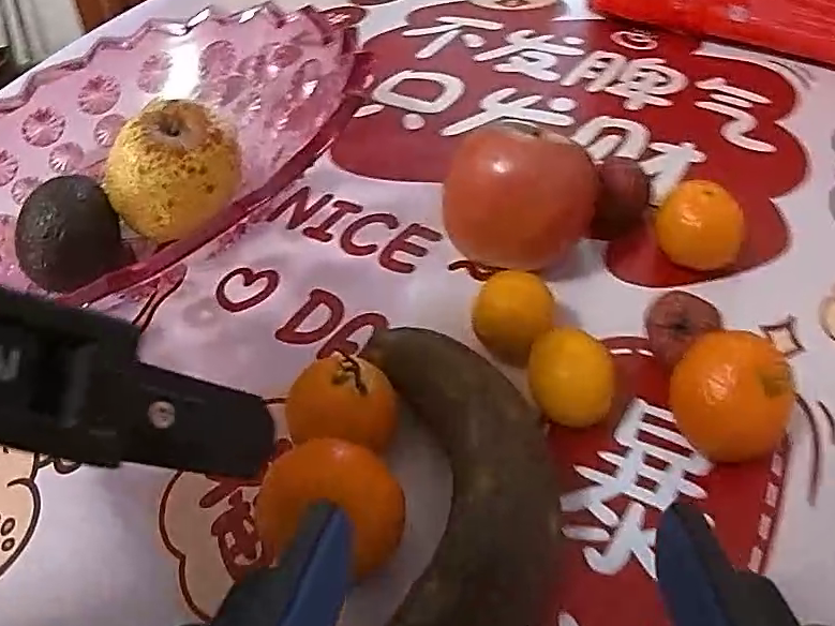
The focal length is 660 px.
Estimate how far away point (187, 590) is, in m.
0.195
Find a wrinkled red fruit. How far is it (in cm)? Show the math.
Pixel: (675, 317)
Edges: (649, 346), (705, 300)
Apparent size = sqrt((705 - 649)^2 + (346 - 300)^2) = 72 px
Real size ≈ 2.8 cm
Depth = focal length * real size / apparent size = 660 * 2.8 / 72 = 25.7 cm
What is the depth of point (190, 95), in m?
0.357
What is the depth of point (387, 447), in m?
0.216
